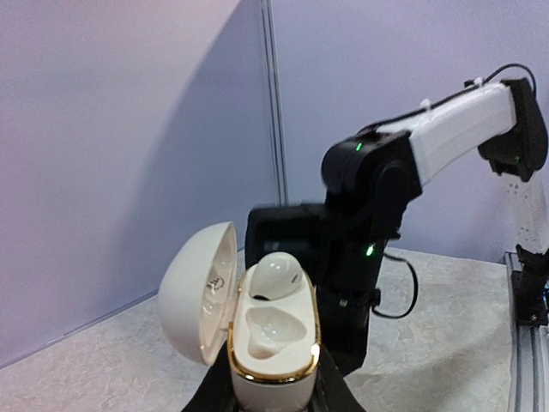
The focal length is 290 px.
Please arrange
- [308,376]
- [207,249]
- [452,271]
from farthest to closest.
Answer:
[452,271]
[207,249]
[308,376]

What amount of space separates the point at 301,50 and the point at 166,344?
87.7 centimetres

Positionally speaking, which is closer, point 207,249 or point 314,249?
point 207,249

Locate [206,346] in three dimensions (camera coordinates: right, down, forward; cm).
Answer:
(-1.7, 3.8, 6.9)

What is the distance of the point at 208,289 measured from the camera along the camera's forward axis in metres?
0.076

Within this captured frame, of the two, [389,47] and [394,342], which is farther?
[389,47]

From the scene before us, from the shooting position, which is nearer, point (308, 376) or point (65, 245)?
point (308, 376)

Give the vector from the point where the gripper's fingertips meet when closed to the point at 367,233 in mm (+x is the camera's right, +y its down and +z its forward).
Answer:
(77, -27, 136)

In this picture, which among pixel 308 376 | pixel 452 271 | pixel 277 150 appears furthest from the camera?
pixel 277 150

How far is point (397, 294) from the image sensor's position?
1.778 ft

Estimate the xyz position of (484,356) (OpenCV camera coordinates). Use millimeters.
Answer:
(330, 241, 328)

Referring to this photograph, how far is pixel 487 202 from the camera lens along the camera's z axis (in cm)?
61.6

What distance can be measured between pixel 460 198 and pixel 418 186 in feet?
1.882

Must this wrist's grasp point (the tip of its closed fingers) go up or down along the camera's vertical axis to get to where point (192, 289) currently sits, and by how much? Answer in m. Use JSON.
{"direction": "up", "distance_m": 0.030}

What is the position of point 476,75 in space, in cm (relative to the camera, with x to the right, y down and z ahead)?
(50.6, -31.4, 55.7)

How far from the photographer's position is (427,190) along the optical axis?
71.9 centimetres

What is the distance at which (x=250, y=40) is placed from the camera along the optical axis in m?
0.840

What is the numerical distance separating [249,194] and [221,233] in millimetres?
824

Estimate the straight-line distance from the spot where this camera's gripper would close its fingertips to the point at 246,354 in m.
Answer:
0.036

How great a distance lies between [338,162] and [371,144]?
0.125ft

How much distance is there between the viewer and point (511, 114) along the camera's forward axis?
0.819 feet

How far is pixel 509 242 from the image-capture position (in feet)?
1.952

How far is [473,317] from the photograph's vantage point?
0.421m

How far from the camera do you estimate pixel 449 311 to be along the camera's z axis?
0.455 meters

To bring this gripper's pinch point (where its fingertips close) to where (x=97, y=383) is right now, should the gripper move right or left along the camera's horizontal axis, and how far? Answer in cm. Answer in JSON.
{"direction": "left", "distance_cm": 28.3}

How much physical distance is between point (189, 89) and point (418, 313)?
72.4 centimetres

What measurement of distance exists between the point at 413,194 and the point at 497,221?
1.996 feet
